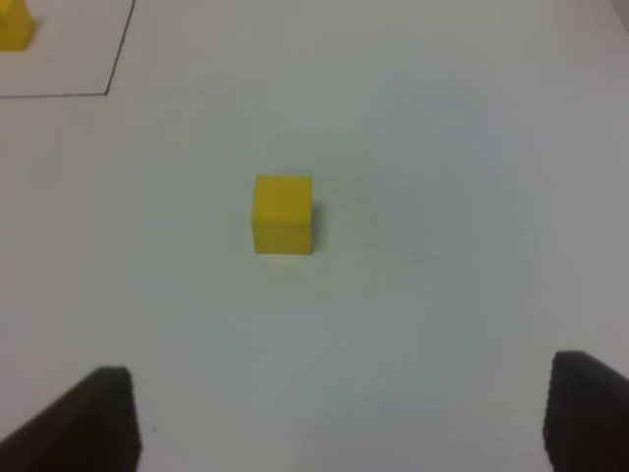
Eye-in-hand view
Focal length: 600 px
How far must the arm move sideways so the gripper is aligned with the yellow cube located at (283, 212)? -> 0.016 meters to the left
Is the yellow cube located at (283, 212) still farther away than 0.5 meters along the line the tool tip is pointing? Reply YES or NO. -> NO
